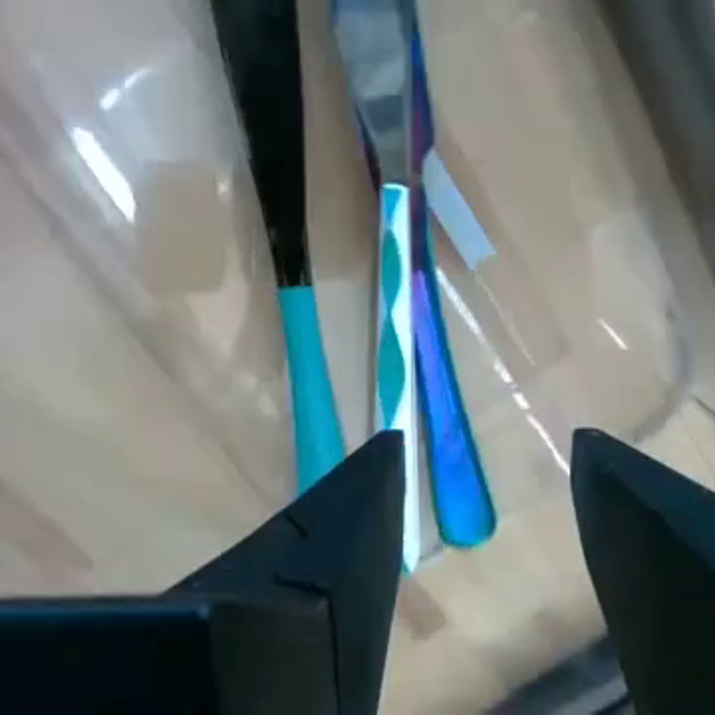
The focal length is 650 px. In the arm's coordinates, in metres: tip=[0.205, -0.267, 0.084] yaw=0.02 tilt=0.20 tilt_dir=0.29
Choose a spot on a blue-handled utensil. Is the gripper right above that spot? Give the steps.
Blue-handled utensil: at (449, 428)
Spot straight below the gripper: (421, 330)
Offset right in the picture ≈ 0.009 m
Offset up in the picture ≈ -0.032 m
Picture right, in the arm's axes = (cos(yaw), sin(yaw)) = (cos(0.02), sin(0.02)) = (1.000, 0.020)
Picture up, in the arm's axes = (-sin(yaw), cos(yaw)) = (-0.020, 1.000)
Move = offset right × picture right + offset up × picture up = 0.009 × (1.000, 0.020) + (-0.032) × (-0.020, 1.000) = (0.010, -0.032) m
Target = tip + move = (0.205, -0.267) + (0.010, -0.032) = (0.215, -0.299) m
Length of the move = √(0.010² + (-0.032)²) = 0.034 m
Lined up (within 0.02 m)? 0.034 ≥ 0.02, so no
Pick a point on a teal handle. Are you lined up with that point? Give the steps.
Teal handle: at (300, 338)
Spot straight below the gripper: (421, 330)
Offset right in the picture ≈ -0.034 m
Offset up in the picture ≈ 0.000 m
Picture right, in the arm's axes = (cos(yaw), sin(yaw)) = (cos(0.02), sin(0.02)) = (1.000, 0.020)
Picture up, in the arm's axes = (-sin(yaw), cos(yaw)) = (-0.020, 1.000)
Move = offset right × picture right + offset up × picture up = -0.034 × (1.000, 0.020) + 0.000 × (-0.020, 1.000) = (-0.034, -0.001) m
Target = tip + move = (0.205, -0.267) + (-0.034, -0.001) = (0.171, -0.268) m
Length of the move = √((-0.034)² + (-0.001)²) = 0.034 m
Lined up (within 0.02 m)? 0.034 ≥ 0.02, so no
